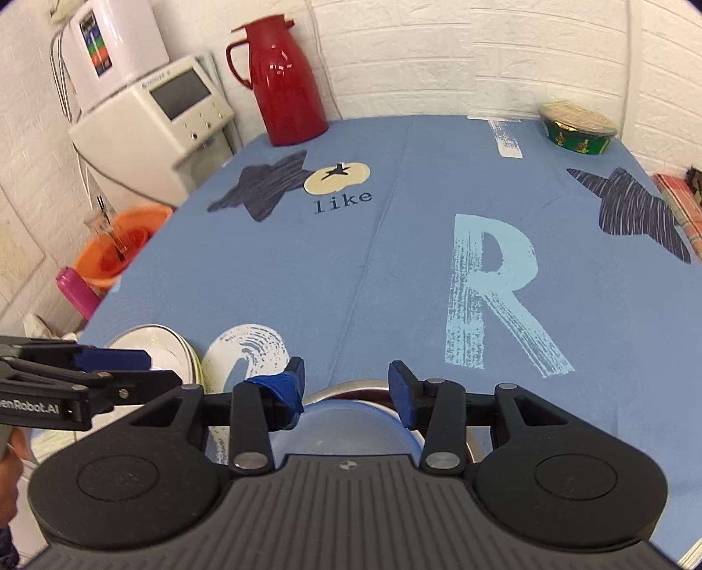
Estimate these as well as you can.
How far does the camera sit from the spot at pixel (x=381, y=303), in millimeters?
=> Roughly 314 mm from the viewpoint.
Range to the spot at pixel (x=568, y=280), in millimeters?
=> The depth is 280 mm.
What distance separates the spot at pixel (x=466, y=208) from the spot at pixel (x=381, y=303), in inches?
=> My estimate is 6.9 in.
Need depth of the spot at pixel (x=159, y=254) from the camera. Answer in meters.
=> It's roughly 0.471 m from the lens.
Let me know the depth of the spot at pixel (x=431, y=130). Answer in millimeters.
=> It's 569 mm away.
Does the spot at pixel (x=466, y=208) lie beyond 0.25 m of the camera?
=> yes
